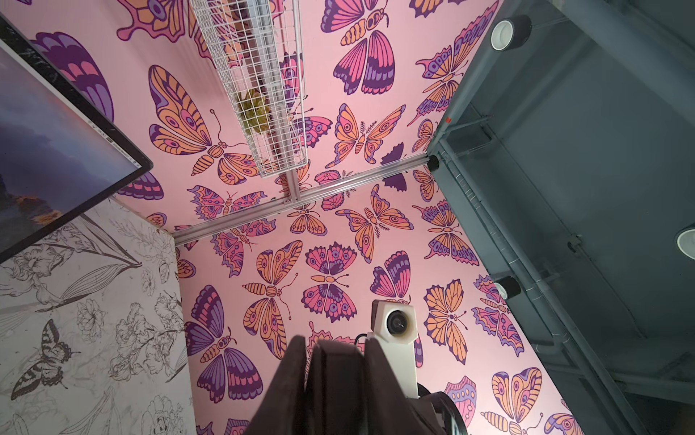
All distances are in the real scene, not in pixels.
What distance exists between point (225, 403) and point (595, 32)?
6.223ft

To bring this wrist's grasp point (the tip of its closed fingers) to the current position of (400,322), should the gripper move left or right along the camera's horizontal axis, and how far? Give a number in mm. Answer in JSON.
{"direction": "right", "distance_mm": 60}

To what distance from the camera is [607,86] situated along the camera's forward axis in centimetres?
153.4

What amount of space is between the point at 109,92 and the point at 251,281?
0.542 metres

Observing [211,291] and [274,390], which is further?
[211,291]

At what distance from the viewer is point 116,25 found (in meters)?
0.330

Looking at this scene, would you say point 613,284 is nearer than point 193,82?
No

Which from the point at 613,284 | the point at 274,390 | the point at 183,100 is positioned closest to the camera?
the point at 274,390

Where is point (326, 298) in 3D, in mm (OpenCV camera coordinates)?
(-31, 247, 751)

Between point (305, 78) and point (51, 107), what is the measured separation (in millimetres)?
389

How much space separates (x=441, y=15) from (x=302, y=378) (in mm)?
652

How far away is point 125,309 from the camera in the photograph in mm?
477

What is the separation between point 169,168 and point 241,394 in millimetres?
571

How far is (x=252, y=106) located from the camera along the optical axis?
1.179 ft

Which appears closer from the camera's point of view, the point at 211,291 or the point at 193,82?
the point at 193,82

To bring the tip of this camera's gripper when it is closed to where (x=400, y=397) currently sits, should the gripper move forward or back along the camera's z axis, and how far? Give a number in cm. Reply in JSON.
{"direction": "back", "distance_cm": 3.4}

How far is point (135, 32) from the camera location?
344 millimetres

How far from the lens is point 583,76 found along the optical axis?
1.635 m

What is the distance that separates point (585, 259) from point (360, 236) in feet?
6.874

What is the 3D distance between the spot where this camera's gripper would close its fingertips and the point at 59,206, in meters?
0.374

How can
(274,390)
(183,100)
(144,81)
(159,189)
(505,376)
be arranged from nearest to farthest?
(274,390), (144,81), (183,100), (159,189), (505,376)

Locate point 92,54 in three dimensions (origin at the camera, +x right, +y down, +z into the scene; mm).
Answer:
(-345, -211, 345)

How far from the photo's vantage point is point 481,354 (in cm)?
69.7

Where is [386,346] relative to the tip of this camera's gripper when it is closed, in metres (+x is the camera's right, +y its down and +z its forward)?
(0.046, 0.065, 0.131)

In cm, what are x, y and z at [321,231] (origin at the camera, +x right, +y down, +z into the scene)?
(-5.0, 6.0, 83.9)

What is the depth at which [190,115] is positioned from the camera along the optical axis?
0.480 m

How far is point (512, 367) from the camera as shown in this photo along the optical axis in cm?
68.4
